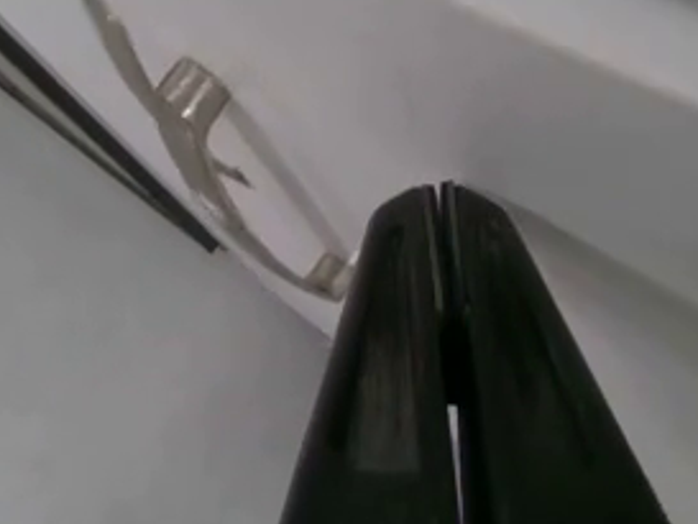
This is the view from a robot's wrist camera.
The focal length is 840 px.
Estimate the camera's range to the spot at pixel (239, 504).
Options: 59.3 cm | 39.3 cm | 89.6 cm
89.6 cm
Estimate the camera's range to the spot at pixel (6, 410).
Options: 102.2 cm | 147.9 cm
102.2 cm
Estimate the camera's range to the spot at pixel (147, 481).
Options: 137.3 cm | 93.5 cm | 201.4 cm
93.5 cm
Estimate the camera's range to the spot at pixel (124, 305).
Options: 212.2 cm | 50.6 cm | 103.6 cm | 24.7 cm
103.6 cm
